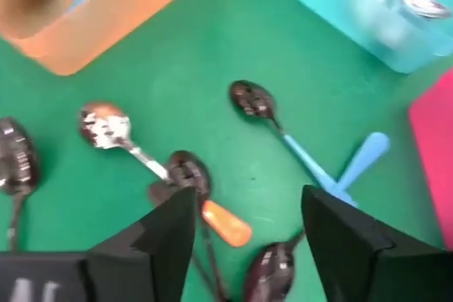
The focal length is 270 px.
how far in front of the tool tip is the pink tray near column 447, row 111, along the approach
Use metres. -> Measured along the approach axis, the fingertips are short of the pink tray near column 447, row 111 by 0.147 metres.
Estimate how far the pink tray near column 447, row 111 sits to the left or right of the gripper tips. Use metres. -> Compared with the fingertips, the pink tray near column 447, row 111 sits off to the side by 0.196 metres to the right.
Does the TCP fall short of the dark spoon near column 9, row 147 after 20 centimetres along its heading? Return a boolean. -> false
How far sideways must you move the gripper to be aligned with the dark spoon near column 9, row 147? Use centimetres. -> The sideways correction needed to align the end effector with the dark spoon near column 9, row 147 is 18.2 centimetres to the left.
